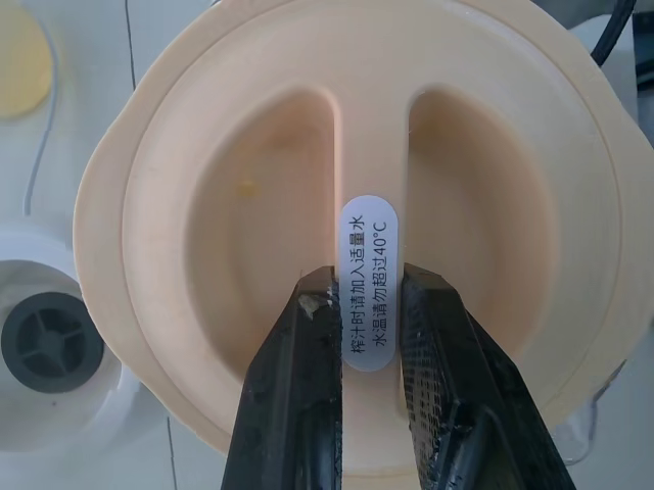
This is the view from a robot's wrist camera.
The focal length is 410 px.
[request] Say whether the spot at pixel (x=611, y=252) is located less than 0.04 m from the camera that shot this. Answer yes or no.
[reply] No.
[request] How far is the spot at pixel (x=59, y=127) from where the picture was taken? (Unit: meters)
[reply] 0.304 m.
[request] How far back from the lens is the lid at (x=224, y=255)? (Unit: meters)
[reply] 0.107 m.
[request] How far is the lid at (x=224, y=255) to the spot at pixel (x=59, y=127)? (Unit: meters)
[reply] 0.280 m.
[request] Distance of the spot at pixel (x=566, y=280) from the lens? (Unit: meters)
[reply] 0.096 m.
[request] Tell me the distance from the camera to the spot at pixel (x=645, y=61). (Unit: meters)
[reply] 0.295 m.
